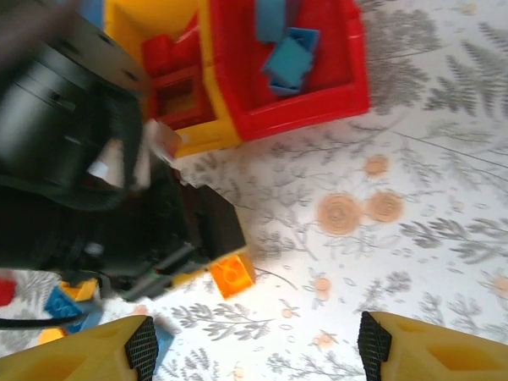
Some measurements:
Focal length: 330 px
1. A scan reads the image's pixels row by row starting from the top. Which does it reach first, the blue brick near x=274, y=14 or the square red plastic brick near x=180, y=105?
the blue brick
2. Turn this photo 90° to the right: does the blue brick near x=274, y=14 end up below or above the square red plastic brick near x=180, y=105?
below
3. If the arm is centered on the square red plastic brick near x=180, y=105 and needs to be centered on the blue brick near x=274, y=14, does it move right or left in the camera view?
right
